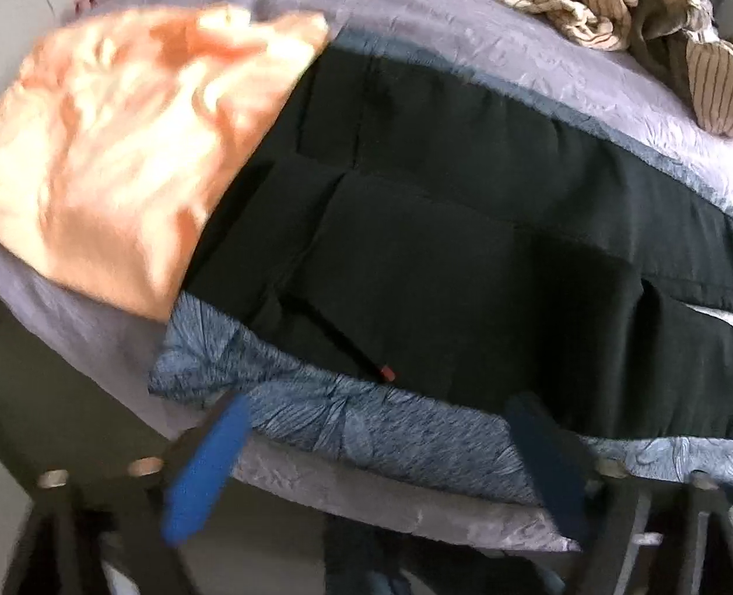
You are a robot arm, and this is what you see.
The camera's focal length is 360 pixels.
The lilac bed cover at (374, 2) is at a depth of 36 cm.
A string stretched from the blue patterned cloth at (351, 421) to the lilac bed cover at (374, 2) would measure 50 cm.
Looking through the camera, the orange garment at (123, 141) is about 26 cm away.
